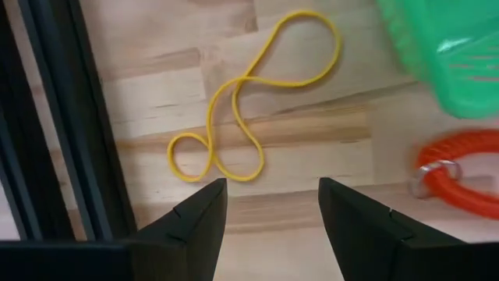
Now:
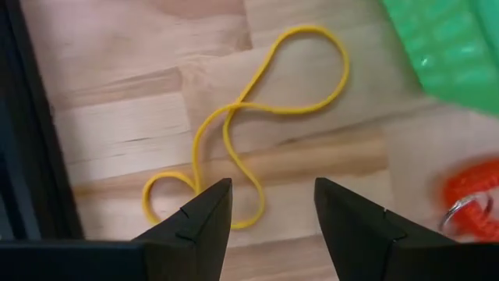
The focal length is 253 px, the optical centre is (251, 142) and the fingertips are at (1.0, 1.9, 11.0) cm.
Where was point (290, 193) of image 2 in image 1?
[286, 154]
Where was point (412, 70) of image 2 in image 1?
[395, 49]
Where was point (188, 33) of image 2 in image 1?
[205, 17]
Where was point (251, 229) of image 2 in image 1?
[252, 182]
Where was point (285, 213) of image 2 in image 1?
[283, 172]
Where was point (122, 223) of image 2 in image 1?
[153, 172]
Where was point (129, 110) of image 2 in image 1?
[159, 81]
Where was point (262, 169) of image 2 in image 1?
[263, 133]
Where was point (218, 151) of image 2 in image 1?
[228, 117]
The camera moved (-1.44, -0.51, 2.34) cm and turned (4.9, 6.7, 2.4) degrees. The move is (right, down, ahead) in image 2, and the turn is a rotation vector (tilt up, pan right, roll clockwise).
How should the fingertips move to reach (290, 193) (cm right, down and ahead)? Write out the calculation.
In image 1: (286, 154)
Lens distortion: small
Corrected for the turn = (286, 154) rotated by (-4.9, -6.7, -2.4) degrees = (257, 175)
Parallax in x = 257 - 290 = -33 px
Pixels from centre = 257 - 251 = 6 px
Depth = (focal length · move right - pixels from centre · move ahead) / parallax = (253 · (-1.44) - 6 · 2.34) / (-33) = (-364.32 - 14.04) / (-33) = -378.36 / (-33) = 11.5 cm
Right of the camera = (x - centre x) · depth / focal length = (290 - 251) · 11.5 / 253 = 1.8 cm
Down from the camera = (y - centre y) · depth / focal length = (193 - 142) · 11.5 / 253 = 2.3 cm
From the fingertips = (right, down, depth) - fingertips = (1.8, 2.3, 11.5) - (1.0, 1.9, 11.0) = (0.8, 0.4, 0.5) cm
If I closed now, would that point be between the fingertips? yes
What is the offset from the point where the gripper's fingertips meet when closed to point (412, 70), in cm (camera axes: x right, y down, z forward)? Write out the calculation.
In image 1: (395, 49)
Lens distortion: small
Corrected for the turn = (395, 49) rotated by (-4.9, -6.7, -2.4) degrees = (352, 72)
Parallax in x = 352 - 412 = -60 px
Pixels from centre = 352 - 251 = 101 px
Depth = (focal length · move right - pixels from centre · move ahead) / parallax = (253 · (-1.44) - 101 · 2.34) / (-60) = (-364.32 - 236.34) / (-60) = -600.66 / (-60) = 10.0 cm
Right of the camera = (x - centre x) · depth / focal length = (412 - 251) · 10.0 / 253 = 6.4 cm
Down from the camera = (y - centre y) · depth / focal length = (70 - 142) · 10.0 / 253 = -2.8 cm
From the fingertips = (right, down, depth) - fingertips = (6.4, -2.8, 10.0) - (1.0, 1.9, 11.0) = (5.4, -4.7, -1.0) cm
If I closed now, would that point be between the fingertips? no
